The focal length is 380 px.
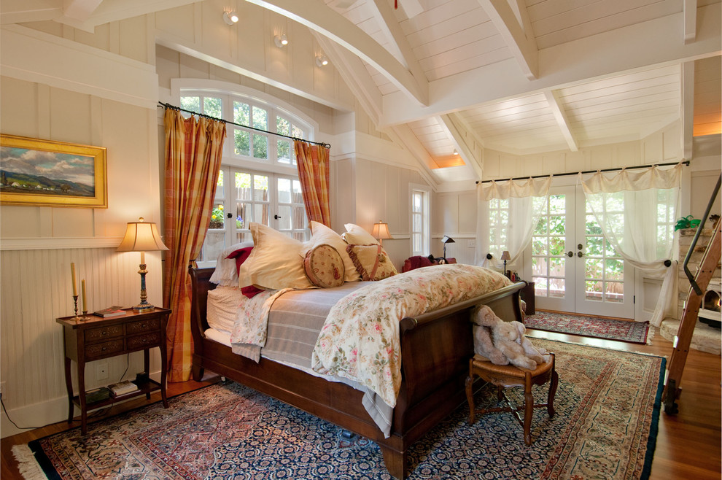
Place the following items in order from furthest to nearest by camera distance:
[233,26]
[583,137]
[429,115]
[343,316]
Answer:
1. [583,137]
2. [429,115]
3. [233,26]
4. [343,316]

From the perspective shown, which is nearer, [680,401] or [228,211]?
[680,401]

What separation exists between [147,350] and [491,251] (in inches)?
200

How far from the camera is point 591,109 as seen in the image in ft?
15.6

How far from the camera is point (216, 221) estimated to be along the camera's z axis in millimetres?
3766

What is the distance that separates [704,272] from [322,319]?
100 inches

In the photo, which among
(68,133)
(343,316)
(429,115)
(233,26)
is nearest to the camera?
(343,316)

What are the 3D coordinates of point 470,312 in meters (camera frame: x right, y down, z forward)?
(0.74, 0.49, 2.55)

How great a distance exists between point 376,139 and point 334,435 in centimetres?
396

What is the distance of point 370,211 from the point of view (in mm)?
5172

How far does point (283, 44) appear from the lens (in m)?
3.96

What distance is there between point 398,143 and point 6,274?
15.4 ft

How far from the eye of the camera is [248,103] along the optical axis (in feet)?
13.5

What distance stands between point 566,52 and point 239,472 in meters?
4.41

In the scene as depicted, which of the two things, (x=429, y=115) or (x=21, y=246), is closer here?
(x=21, y=246)

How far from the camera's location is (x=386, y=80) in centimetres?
486

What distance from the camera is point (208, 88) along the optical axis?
367 centimetres

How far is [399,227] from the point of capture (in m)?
5.73

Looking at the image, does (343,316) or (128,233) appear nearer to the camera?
(343,316)

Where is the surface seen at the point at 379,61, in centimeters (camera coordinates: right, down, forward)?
(19, -181, 383)

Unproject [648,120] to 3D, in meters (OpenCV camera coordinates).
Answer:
(3.74, -1.56, 4.90)

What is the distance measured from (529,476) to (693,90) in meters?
4.16

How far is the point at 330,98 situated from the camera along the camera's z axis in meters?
4.63
